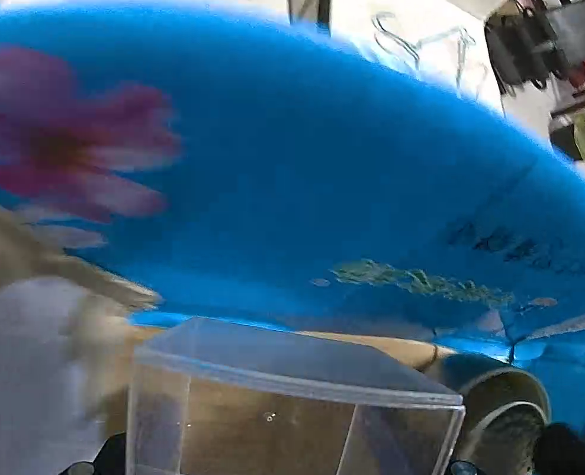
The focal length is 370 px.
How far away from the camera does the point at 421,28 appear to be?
0.692m

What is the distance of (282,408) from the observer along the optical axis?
0.474 ft

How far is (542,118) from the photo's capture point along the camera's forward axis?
1.533 meters

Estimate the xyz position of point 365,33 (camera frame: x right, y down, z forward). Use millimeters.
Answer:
(147, -411, 634)

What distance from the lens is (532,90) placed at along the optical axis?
5.060 ft

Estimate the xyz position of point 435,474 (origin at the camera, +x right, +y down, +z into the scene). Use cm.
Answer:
(3.4, 5.1, 6.4)

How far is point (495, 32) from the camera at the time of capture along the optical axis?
1.254 meters

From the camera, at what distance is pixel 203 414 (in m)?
0.140

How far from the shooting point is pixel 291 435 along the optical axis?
14.3cm

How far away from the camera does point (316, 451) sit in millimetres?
143

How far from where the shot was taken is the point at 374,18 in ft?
2.135

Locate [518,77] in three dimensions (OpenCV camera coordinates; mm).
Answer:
(1004, -765, 1294)
